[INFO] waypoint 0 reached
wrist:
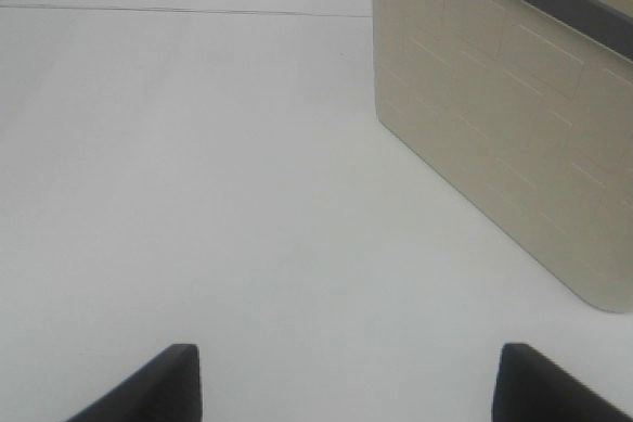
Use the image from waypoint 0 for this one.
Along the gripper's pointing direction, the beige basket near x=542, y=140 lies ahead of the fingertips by 259 mm.
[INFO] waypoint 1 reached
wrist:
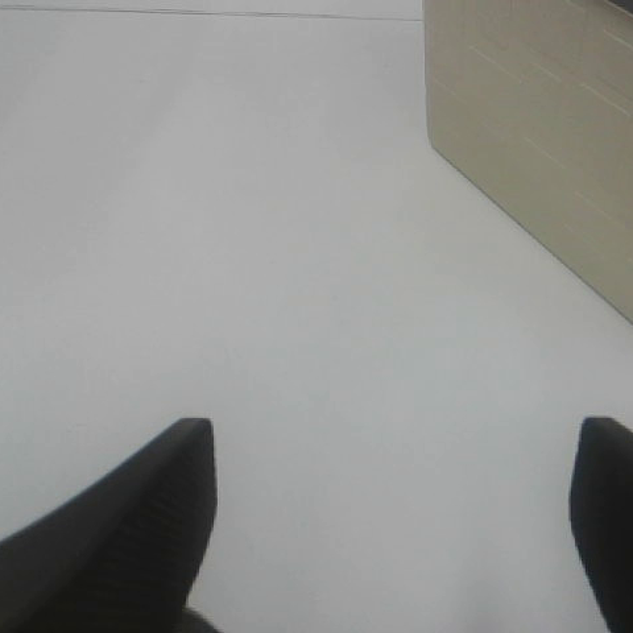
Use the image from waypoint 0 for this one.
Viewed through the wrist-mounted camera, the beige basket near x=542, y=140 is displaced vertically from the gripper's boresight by 6 mm up.
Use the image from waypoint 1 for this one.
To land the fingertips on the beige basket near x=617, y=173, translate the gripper 132 mm to the right, 2 mm up and 269 mm forward.
